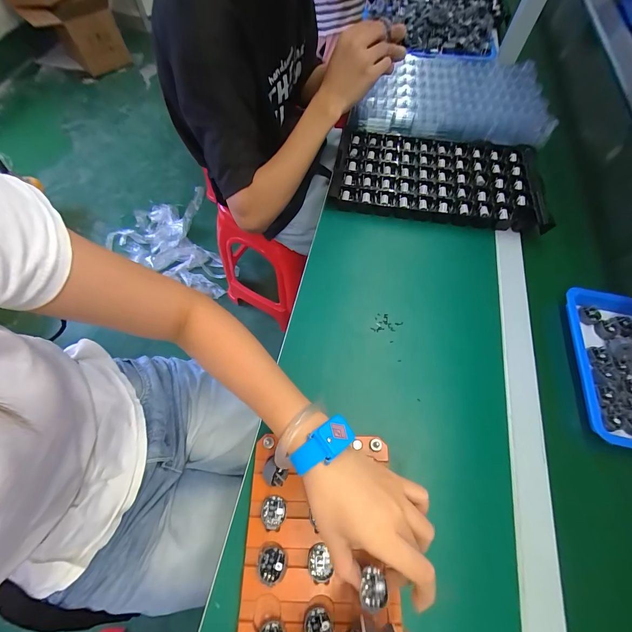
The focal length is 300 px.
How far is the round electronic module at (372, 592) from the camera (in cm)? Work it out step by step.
Edge pixels: (373, 565), (373, 613)
True size ≈ 4.1 cm
Size in pixels = 613 − 565 = 48 px
Distance from the camera = focal length × true size / size in pixels = 300 × 4.1 / 48 = 25.6 cm
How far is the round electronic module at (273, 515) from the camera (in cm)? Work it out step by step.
Edge pixels: (273, 495), (273, 531)
True size ≈ 3.7 cm
Size in pixels = 531 − 495 = 36 px
Distance from the camera = focal length × true size / size in pixels = 300 × 3.7 / 36 = 30.8 cm
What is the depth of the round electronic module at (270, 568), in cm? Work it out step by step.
Edge pixels: (270, 545), (270, 586)
True size ≈ 4.0 cm
Size in pixels = 586 − 545 = 41 px
Distance from the camera = focal length × true size / size in pixels = 300 × 4.0 / 41 = 29.3 cm
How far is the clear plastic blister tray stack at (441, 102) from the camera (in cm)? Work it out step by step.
Edge pixels: (356, 105), (557, 122)
True size ≈ 41.4 cm
Size in pixels = √((557 − 356)² + (122 − 105)²) = 202 px
Distance from the camera = focal length × true size / size in pixels = 300 × 41.4 / 202 = 61.5 cm
